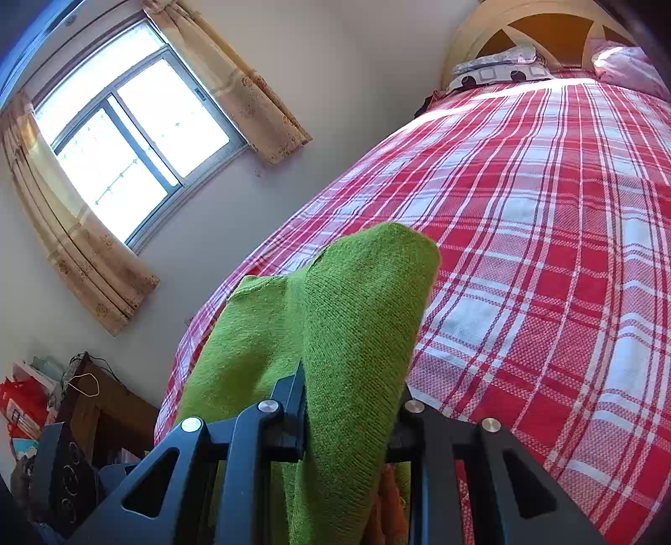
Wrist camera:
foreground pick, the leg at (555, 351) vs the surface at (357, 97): no leg in this image
the surface at (435, 317) → the plaid bed at (545, 235) length: 15 cm
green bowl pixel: no green bowl in view
green garment position in the image: (357, 302)
the surface at (191, 192)/the surface at (279, 402) farther from lens: the surface at (191, 192)
